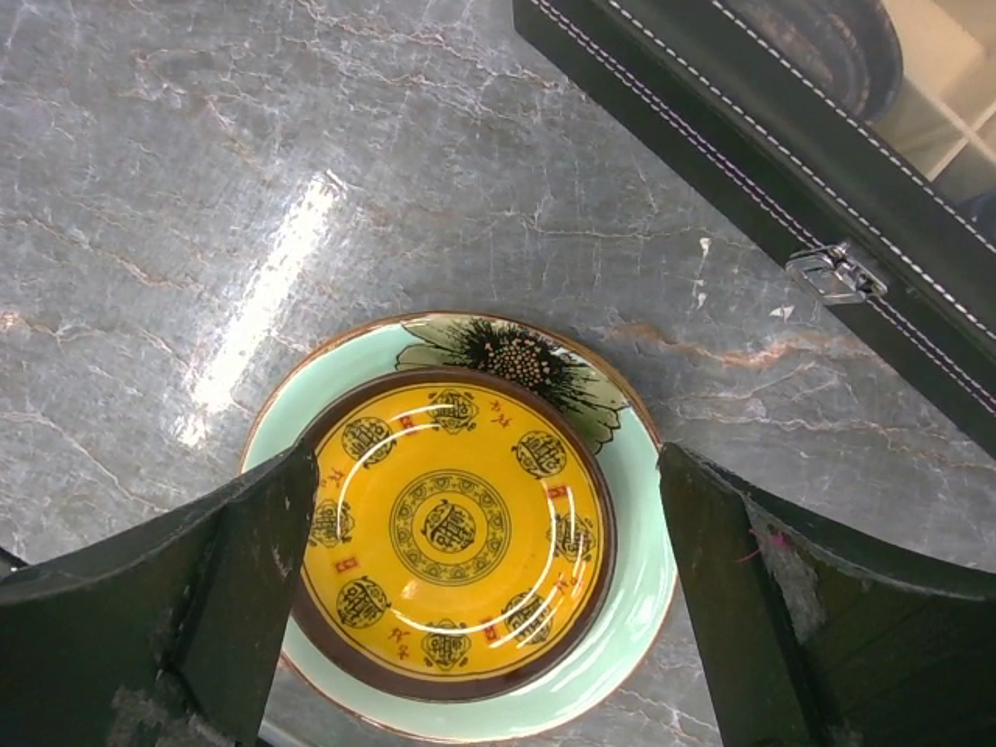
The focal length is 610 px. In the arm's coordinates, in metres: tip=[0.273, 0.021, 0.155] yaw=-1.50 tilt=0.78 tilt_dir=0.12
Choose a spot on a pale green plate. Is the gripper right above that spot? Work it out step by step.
Pale green plate: at (557, 369)
Going straight down, the gripper lands at: (501, 401)
Gap right in the image ≈ 0.024 m
Gap up in the image ≈ 0.013 m
Image right, in the arm's axes = (cos(yaw), sin(yaw)) = (cos(-1.50), sin(-1.50)) = (0.071, -0.997)
Image up, in the arm's axes = (-sin(yaw), cos(yaw)) = (0.997, 0.071)
Move = gap right * image right + gap up * image up = 0.024 * (0.071, -0.997) + 0.013 * (0.997, 0.071) = (0.015, -0.023) m
Goal = tip + move = (0.273, 0.021) + (0.015, -0.023) = (0.288, -0.002) m
Length of the move = sqrt(0.015^2 + (-0.023)^2) = 0.027 m
Lined up (within 0.02 m)? 0.027 >= 0.02, so no
